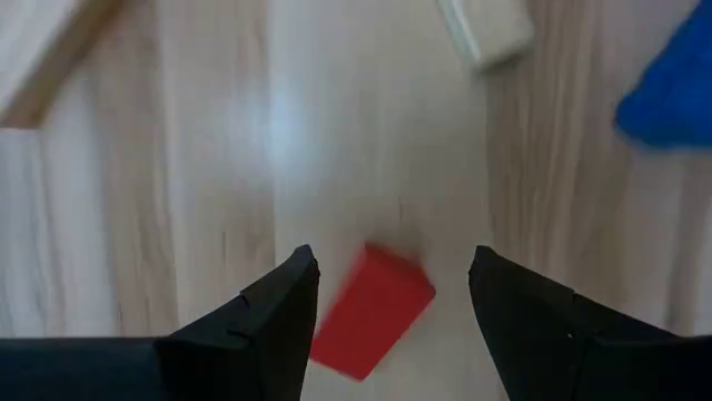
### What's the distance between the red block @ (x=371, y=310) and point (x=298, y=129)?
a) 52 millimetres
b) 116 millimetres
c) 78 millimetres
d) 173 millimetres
c

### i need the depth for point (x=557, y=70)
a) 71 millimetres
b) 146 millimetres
b

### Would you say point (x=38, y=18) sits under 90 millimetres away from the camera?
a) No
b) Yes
a

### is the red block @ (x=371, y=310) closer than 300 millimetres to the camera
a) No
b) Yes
b

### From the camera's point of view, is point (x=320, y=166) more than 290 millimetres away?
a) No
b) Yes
a

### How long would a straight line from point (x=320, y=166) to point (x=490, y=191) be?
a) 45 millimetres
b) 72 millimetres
b

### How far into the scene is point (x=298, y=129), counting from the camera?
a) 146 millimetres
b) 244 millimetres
a

